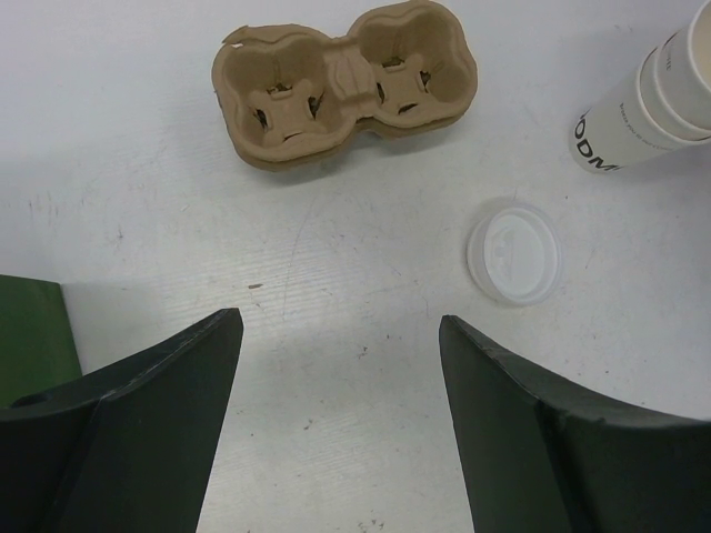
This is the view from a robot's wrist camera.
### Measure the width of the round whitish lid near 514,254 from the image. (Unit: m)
Around 0.088 meters.

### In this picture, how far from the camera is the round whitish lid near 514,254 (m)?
Around 0.414 meters.

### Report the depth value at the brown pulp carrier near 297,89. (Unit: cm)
Around 38.4 centimeters.

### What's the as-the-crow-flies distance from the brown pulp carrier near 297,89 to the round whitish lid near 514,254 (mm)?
Around 251 millimeters.

